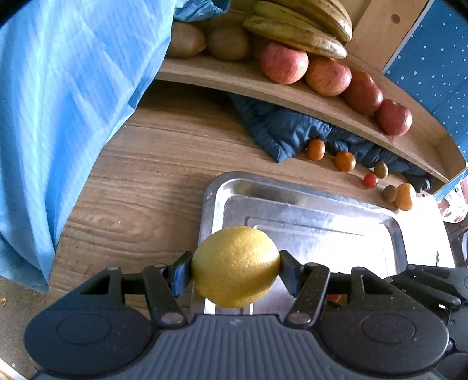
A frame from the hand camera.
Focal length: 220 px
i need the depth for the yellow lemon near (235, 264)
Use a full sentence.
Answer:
The yellow lemon near (235, 264) appears at a camera distance of 11.0 centimeters.
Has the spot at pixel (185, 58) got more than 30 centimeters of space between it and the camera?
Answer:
No.
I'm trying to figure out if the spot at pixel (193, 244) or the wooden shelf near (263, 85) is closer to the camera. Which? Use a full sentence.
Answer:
Comparing the spot at pixel (193, 244) with the wooden shelf near (263, 85), the nearer to the camera is the spot at pixel (193, 244).
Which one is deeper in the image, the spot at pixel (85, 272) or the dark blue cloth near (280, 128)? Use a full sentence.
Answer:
Of the pair the dark blue cloth near (280, 128) and the spot at pixel (85, 272), the one farther out is the dark blue cloth near (280, 128).
